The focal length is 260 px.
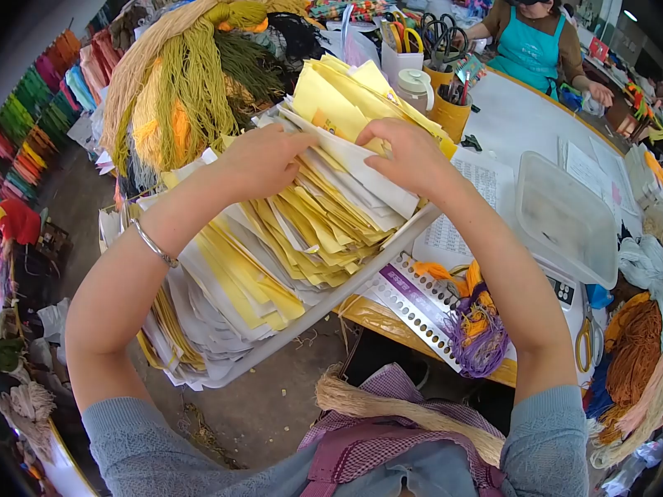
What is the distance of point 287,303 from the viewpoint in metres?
0.291

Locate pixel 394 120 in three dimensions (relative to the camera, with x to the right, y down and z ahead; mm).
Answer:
(79, -161, 288)

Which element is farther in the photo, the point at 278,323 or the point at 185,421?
the point at 185,421

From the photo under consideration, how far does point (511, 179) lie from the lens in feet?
1.496

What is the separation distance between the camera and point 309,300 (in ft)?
1.010

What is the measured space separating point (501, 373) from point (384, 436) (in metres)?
0.225

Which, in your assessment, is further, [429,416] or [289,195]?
[429,416]

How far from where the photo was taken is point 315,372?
943 millimetres

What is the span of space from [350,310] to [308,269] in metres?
0.134

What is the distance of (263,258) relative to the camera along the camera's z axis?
31.4 cm

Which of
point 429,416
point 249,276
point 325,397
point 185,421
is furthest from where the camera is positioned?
point 185,421

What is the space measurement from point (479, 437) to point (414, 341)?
0.310 metres

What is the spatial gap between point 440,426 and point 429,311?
0.866ft

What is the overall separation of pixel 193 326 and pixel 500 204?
0.572 meters

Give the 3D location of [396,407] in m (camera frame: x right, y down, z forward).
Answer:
(0.125, 0.314, 0.427)

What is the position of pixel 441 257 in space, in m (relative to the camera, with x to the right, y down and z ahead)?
(0.192, 0.015, 0.422)

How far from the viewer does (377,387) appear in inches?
19.13

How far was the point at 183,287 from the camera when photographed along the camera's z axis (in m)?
0.286

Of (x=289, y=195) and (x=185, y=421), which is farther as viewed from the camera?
(x=185, y=421)

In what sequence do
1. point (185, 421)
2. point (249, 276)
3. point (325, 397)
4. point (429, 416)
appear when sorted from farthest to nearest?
point (185, 421) → point (325, 397) → point (429, 416) → point (249, 276)

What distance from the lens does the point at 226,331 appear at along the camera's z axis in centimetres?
28.7

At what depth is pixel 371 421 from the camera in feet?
1.370

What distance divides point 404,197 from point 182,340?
328mm
